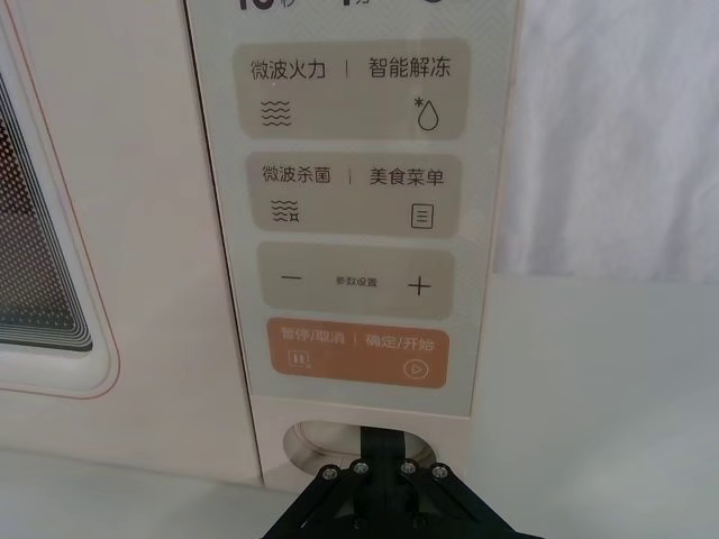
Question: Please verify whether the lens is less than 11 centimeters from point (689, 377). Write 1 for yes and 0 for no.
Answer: 0

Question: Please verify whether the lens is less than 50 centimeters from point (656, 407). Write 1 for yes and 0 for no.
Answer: 1

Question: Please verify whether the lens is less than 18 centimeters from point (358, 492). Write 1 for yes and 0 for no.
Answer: 1

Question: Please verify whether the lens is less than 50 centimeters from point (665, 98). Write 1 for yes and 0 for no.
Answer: 1

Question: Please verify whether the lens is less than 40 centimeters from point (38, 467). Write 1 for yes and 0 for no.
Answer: 1

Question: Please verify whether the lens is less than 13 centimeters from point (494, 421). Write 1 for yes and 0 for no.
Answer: 0

